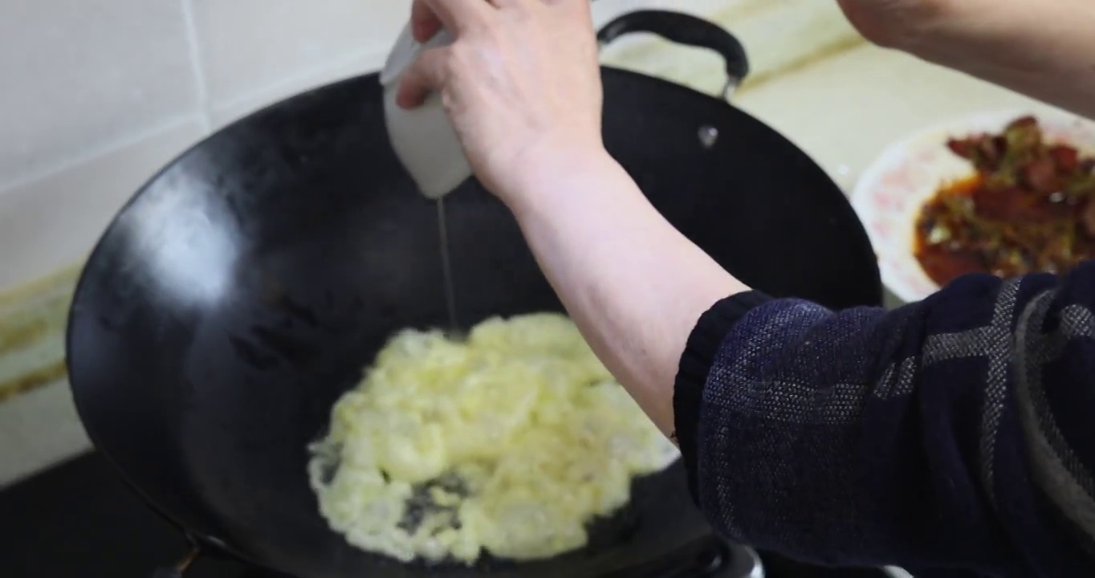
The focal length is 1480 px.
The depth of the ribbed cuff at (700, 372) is 53.3 centimeters.
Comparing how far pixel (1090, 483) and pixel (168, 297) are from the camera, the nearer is pixel (1090, 483).
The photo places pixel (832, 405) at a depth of 51.0 centimeters.
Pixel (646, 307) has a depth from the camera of 55.6 centimeters.
